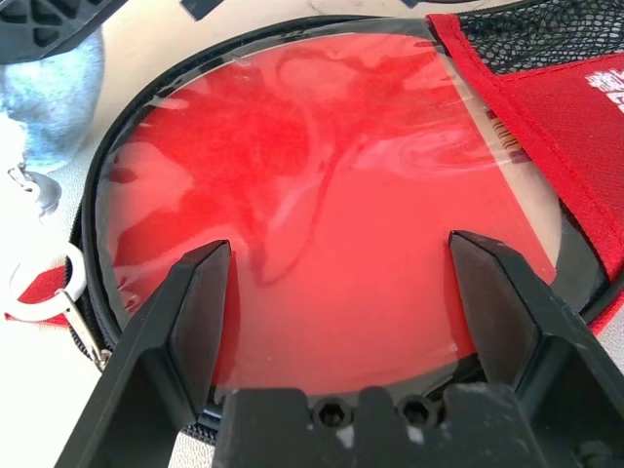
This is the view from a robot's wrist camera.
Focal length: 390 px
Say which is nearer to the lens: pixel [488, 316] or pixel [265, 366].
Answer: Pixel [488, 316].
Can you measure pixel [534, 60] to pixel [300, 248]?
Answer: 14.5 cm.
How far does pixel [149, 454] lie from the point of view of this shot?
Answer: 7.5 cm.
